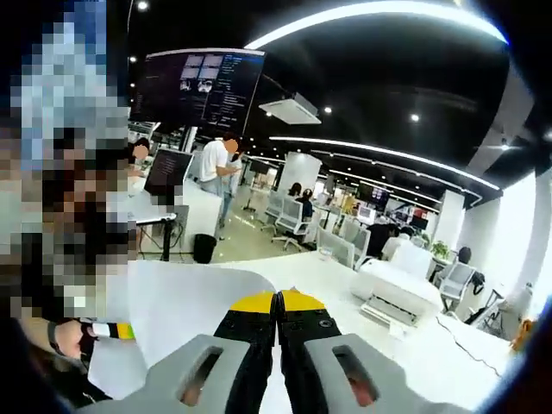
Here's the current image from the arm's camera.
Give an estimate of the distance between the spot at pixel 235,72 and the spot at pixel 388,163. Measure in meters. About 5.34 metres apart.
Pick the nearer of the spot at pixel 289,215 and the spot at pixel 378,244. The spot at pixel 378,244 is in front.
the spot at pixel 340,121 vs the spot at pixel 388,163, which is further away The spot at pixel 388,163 lies farther out.
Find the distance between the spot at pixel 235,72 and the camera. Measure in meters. The camera is 0.52 metres from the spot at pixel 235,72.
